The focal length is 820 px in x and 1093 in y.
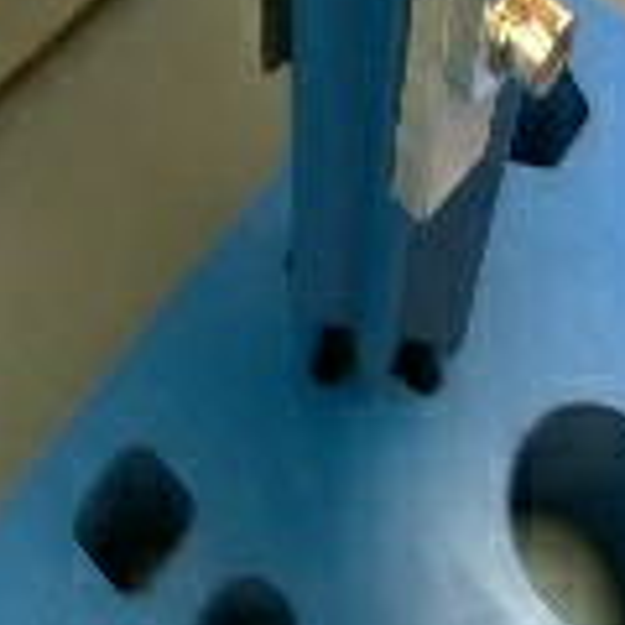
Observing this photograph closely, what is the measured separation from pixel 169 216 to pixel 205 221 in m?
0.013

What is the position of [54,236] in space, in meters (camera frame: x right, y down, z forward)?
(-0.088, -0.019, 0.276)

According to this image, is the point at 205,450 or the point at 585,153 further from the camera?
the point at 585,153

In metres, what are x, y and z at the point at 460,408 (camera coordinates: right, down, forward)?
(0.036, 0.017, 0.197)

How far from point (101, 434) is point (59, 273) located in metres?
0.090

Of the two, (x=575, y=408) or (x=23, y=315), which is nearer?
(x=575, y=408)

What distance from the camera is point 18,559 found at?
180 mm

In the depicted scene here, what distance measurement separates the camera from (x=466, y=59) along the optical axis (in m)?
0.117

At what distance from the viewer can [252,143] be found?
29.5cm

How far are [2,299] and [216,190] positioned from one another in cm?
7.6

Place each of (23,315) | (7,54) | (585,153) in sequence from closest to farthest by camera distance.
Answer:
(585,153) → (23,315) → (7,54)

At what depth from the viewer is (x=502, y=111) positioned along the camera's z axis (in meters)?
0.153

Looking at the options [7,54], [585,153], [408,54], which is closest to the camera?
[408,54]

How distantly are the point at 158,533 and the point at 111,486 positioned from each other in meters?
0.033

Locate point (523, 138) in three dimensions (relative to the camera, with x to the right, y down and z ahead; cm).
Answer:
(7.1, -4.4, 27.4)

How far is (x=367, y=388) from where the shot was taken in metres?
0.195

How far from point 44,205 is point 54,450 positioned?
110 mm

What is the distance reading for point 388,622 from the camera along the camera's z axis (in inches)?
6.93

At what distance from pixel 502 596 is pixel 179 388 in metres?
0.082

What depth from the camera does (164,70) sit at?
0.309 m

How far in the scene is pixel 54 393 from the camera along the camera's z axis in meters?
0.252

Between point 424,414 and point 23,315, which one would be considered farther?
point 23,315

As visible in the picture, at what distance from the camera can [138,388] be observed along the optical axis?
0.198 m
